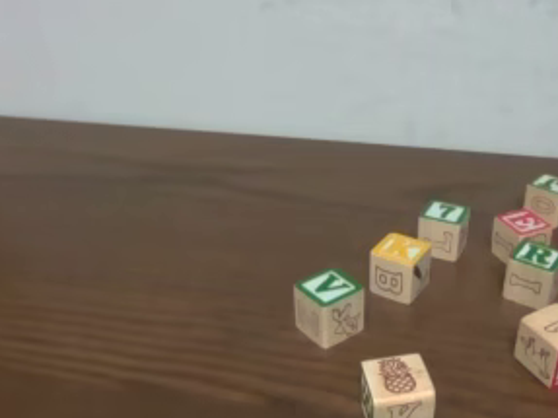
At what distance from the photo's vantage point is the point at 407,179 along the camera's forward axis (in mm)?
548

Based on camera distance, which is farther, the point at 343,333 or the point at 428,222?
the point at 428,222

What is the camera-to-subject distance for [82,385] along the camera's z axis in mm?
350

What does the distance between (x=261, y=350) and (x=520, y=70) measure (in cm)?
36.1

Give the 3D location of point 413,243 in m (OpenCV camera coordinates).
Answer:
(0.086, 0.022, 0.395)

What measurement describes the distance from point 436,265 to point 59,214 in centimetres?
29.2

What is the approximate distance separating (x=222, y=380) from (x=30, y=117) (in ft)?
1.555

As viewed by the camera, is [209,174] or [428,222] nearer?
[428,222]

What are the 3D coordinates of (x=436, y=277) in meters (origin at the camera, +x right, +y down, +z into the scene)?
(0.107, 0.046, 0.416)

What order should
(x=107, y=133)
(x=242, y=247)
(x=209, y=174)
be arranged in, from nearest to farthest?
(x=242, y=247) → (x=209, y=174) → (x=107, y=133)

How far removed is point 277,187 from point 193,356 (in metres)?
0.213

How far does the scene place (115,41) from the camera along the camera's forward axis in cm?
65.0

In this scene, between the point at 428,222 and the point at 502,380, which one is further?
the point at 428,222

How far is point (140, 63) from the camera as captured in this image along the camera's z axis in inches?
25.73

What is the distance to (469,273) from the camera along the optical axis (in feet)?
1.369

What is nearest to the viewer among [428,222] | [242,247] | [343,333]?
[343,333]

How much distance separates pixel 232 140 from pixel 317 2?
0.155 metres

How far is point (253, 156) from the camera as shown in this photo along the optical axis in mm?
605

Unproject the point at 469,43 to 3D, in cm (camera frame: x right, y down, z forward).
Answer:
(17.1, -14.9, 55.5)

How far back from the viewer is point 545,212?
46.0cm

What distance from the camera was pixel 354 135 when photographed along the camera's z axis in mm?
625

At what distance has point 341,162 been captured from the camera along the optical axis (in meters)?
0.588

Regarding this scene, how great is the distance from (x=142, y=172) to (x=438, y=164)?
264 millimetres
